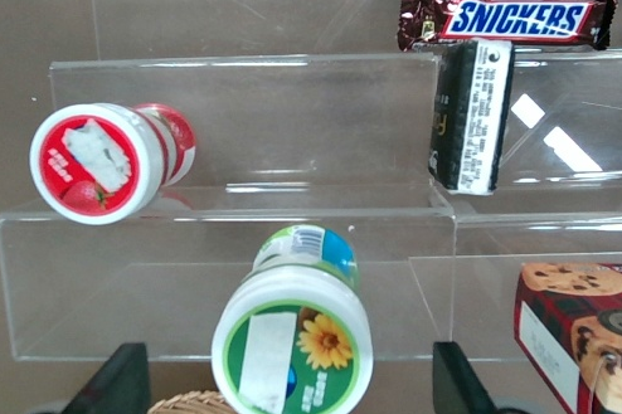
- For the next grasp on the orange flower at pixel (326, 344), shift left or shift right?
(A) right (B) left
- A
